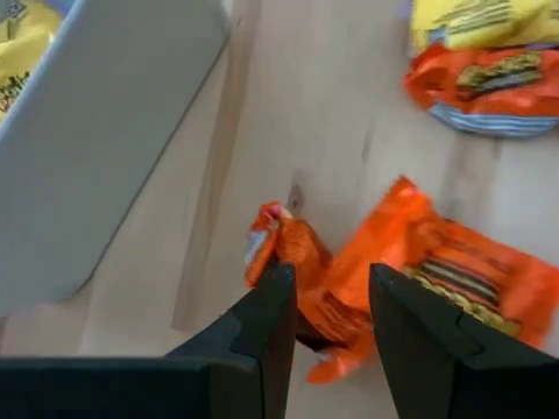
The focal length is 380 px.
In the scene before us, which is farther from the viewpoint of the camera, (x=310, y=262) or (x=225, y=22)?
(x=225, y=22)

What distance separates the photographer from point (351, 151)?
0.171 meters

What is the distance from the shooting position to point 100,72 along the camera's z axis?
0.132 meters

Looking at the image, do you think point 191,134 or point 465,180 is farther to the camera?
point 191,134

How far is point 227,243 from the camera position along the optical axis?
0.177 meters

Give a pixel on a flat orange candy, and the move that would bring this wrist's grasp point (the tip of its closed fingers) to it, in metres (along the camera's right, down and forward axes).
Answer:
[471, 274], offset (0.055, 0.004, 0.026)

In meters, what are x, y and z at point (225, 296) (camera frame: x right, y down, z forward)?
(-0.024, 0.040, 0.173)

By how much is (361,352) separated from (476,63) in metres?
0.122

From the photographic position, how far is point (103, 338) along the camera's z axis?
7.22 inches

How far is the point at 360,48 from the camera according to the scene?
17.9 cm

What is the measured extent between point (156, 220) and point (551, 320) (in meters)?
0.176

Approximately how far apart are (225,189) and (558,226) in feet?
0.474

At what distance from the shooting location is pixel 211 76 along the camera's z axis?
19.5 cm

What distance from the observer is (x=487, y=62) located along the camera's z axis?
0.480 ft

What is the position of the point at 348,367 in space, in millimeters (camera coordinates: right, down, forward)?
(25, 57, 134)

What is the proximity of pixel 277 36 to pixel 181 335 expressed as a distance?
152 mm

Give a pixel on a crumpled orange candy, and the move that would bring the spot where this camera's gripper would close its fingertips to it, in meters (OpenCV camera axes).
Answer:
[298, 251], offset (-0.008, -0.003, 0.042)

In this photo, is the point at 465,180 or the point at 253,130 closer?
the point at 465,180

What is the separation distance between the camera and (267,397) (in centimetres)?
6.3
